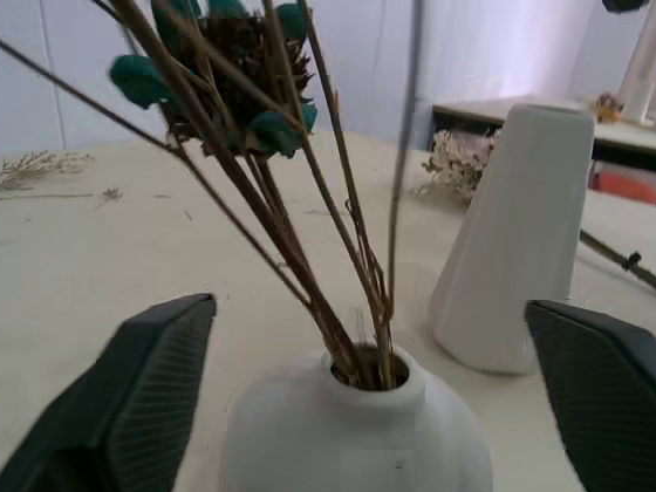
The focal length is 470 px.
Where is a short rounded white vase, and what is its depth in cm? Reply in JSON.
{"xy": [337, 473], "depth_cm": 9.9}
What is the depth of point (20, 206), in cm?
40.6
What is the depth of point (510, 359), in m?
0.25
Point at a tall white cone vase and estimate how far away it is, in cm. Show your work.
Location: (516, 246)
Edges: (469, 367), (577, 111)
Size in the image = √((577 - 469)² + (367 - 111)²) = 278 px
Physical size ≈ 13.9 cm
Depth = focal length × physical size / size in the image = 470 × 13.9 / 278 = 23.5 cm
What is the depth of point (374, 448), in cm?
10.1
